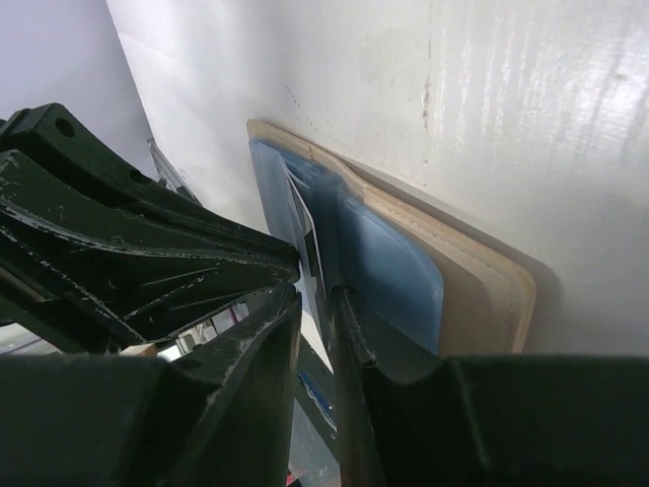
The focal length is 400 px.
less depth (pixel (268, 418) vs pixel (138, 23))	pixel (268, 418)
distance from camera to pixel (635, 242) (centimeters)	7
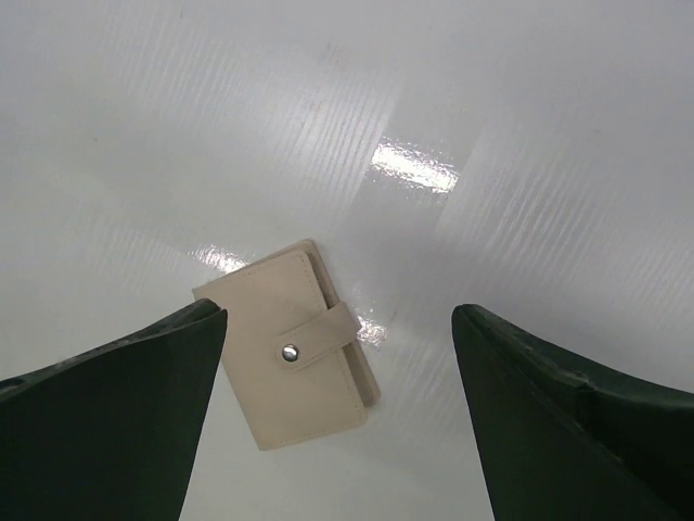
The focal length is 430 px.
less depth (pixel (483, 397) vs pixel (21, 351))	pixel (483, 397)
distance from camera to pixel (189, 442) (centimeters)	12
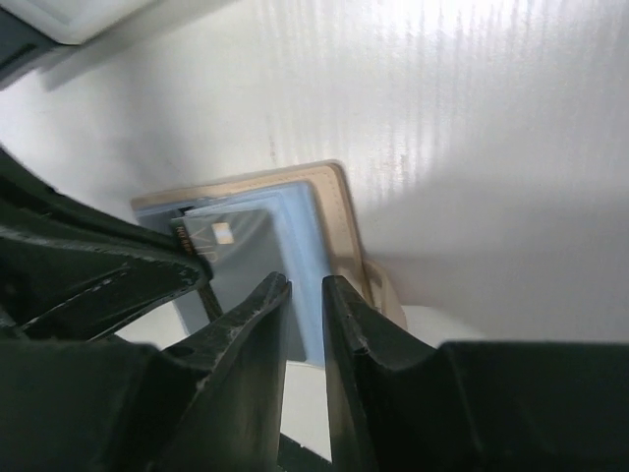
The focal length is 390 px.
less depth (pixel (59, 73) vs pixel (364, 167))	pixel (364, 167)
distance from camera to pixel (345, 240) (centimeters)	16
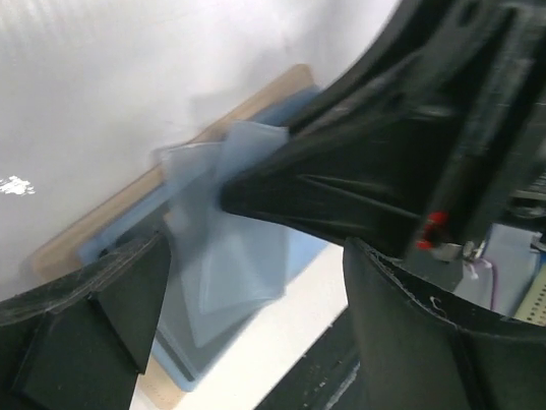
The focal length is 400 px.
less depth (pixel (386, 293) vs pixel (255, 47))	pixel (386, 293)
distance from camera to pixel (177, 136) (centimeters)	17
